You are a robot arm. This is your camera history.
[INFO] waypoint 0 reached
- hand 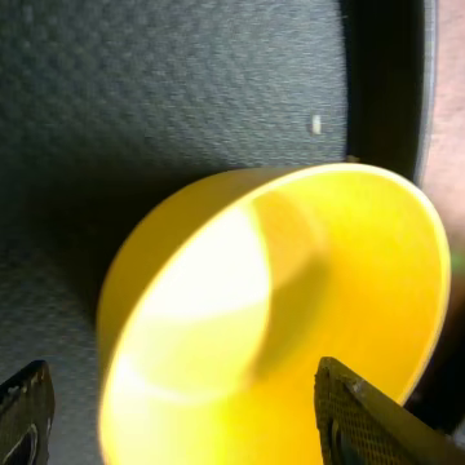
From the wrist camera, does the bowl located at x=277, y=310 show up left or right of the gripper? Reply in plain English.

My answer: right.

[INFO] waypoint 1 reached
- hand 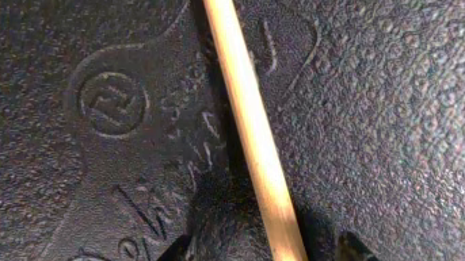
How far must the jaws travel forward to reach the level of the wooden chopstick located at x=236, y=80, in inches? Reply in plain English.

Around 0.4 inches to go.

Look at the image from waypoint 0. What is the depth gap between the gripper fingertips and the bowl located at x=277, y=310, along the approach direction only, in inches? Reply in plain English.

About 3.0 inches.

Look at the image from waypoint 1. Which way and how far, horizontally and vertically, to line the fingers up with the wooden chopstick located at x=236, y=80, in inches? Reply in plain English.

0.2 inches to the left and 1.4 inches up.

